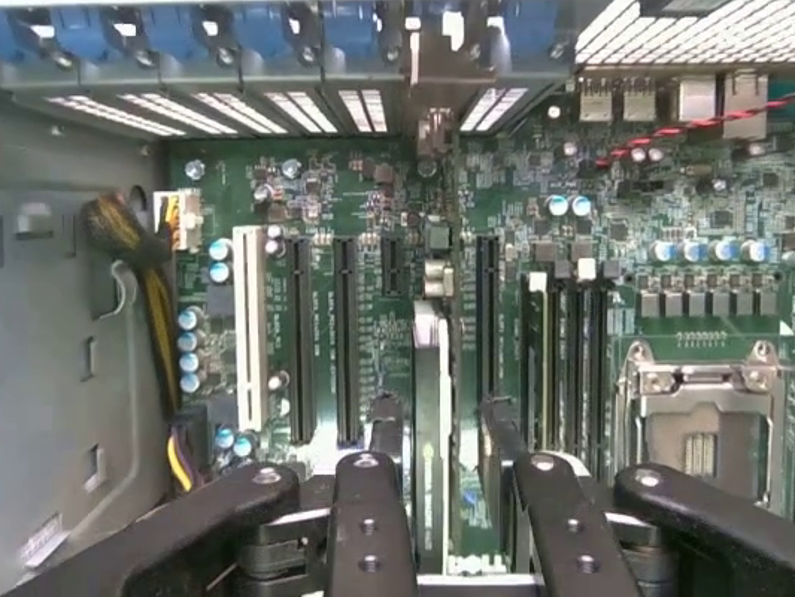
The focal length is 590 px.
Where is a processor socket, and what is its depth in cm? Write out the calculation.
Position in the image: (700, 418)
Edges: (616, 423), (782, 426)
Size in the image = sqrt((782 - 616)^2 + (426 - 423)^2) = 166 px
Physical size ≈ 7.5 cm
Distance from the camera = focal length * physical size / size in the image = 590 * 7.5 / 166 = 26.7 cm
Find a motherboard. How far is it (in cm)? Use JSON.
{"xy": [640, 299], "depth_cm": 25.4}
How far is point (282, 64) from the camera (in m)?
0.14
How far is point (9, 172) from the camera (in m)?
0.16
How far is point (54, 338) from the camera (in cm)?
17.9
